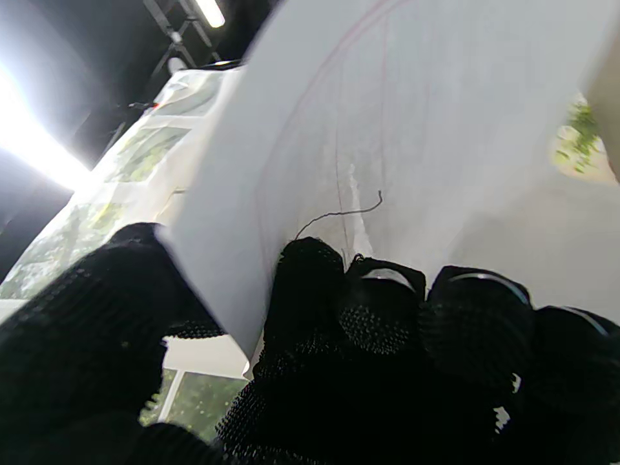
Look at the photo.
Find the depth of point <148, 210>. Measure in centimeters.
80.3 cm
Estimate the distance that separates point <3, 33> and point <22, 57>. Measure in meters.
0.141 m
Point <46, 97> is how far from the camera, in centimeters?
248.2 cm
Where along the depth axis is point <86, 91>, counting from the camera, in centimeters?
270.7 cm
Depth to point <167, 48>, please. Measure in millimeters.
3253 mm
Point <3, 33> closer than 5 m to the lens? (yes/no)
yes
